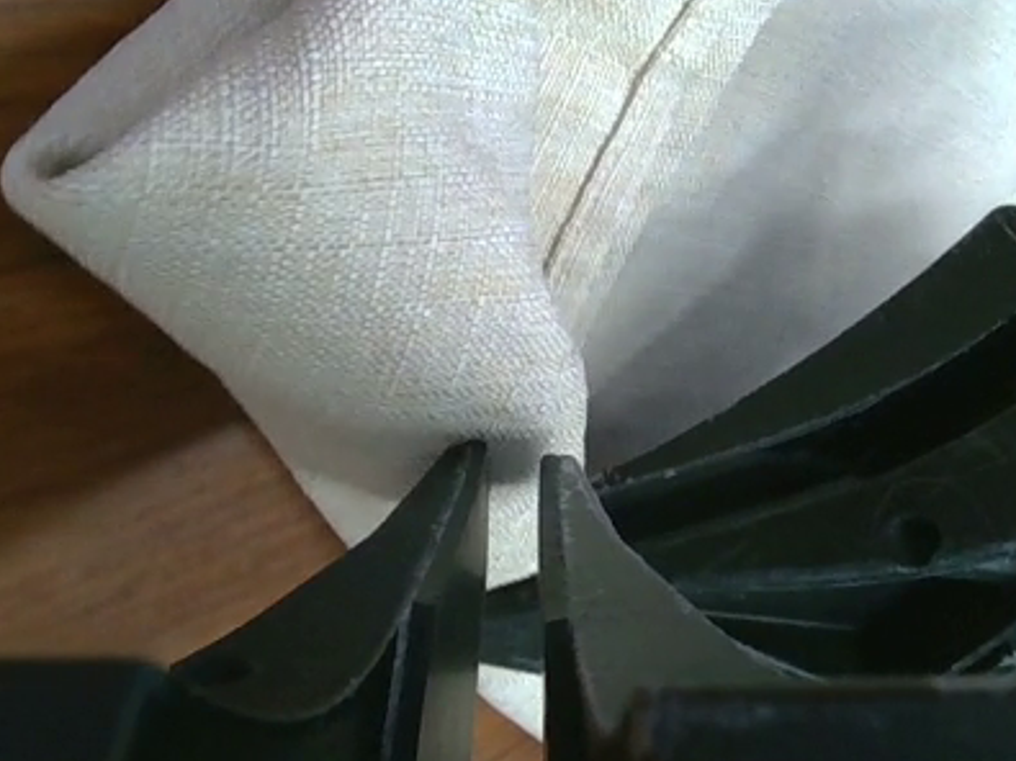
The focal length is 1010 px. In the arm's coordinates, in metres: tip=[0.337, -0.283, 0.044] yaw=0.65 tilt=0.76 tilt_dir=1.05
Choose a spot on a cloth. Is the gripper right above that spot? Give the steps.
Cloth: at (592, 101)
Going straight down, the gripper lands at: (500, 459)
Offset right in the picture ≈ 0.041 m
Offset up in the picture ≈ 0.038 m
Picture right, in the arm's axes = (cos(yaw), sin(yaw)) = (cos(0.65), sin(0.65)) = (0.796, 0.605)
Picture up, in the arm's axes = (-sin(yaw), cos(yaw)) = (-0.605, 0.796)
Move = offset right · picture right + offset up · picture up = 0.041 · (0.796, 0.605) + 0.038 · (-0.605, 0.796) = (0.010, 0.055) m
Goal = tip + move = (0.337, -0.283) + (0.010, 0.055) = (0.347, -0.228) m
Length of the move = √(0.010² + 0.055²) = 0.056 m
Lined up (within 0.02 m)? 0.056 ≥ 0.02, so no
